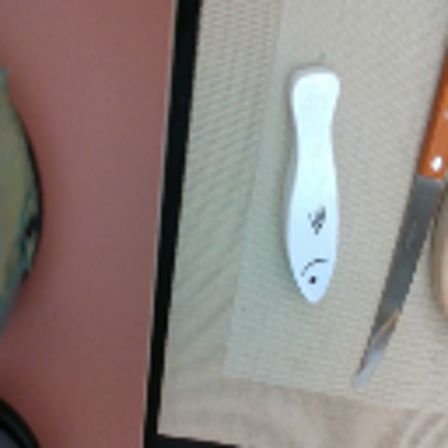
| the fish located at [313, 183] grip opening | 2.8 cm |
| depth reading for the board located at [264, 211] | 27.8 cm |
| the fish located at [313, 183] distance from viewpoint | 26.2 cm |
